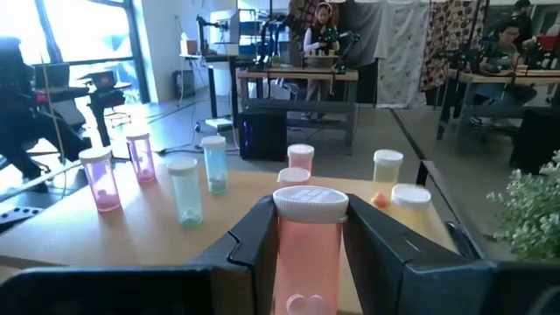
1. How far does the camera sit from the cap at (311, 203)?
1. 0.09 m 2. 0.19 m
1
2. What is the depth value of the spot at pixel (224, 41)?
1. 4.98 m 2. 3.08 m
2
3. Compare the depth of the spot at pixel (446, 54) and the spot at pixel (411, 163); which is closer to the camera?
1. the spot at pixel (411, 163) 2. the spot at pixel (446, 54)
1
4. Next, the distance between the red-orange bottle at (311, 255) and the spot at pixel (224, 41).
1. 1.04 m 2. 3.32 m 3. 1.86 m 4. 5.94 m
2
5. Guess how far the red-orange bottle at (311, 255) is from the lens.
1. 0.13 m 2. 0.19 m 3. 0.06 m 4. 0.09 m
4
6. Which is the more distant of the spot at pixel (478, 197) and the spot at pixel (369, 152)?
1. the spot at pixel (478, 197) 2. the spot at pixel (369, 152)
2
